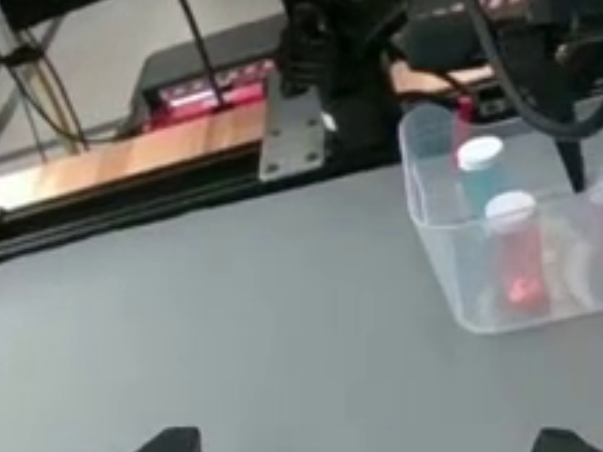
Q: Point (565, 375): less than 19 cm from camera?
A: No.
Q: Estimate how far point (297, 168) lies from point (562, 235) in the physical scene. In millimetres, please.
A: Around 265 mm.
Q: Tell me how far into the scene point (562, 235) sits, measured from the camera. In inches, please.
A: Around 18.4 in.
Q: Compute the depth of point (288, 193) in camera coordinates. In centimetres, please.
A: Around 69.0 cm.
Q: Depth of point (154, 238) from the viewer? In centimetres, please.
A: Around 70.2 cm.
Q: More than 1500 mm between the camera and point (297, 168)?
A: No.
